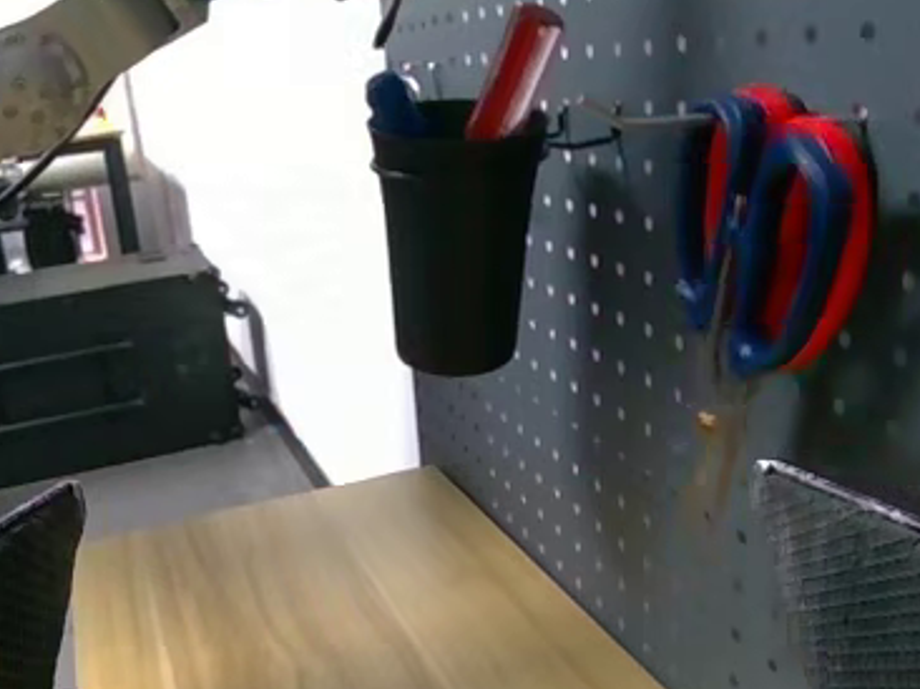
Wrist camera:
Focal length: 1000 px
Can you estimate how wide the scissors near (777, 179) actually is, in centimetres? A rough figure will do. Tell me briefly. The breadth of the scissors near (777, 179) is about 6 cm.
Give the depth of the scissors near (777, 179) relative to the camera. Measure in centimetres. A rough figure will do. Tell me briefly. The distance from the camera to the scissors near (777, 179) is 30 cm.
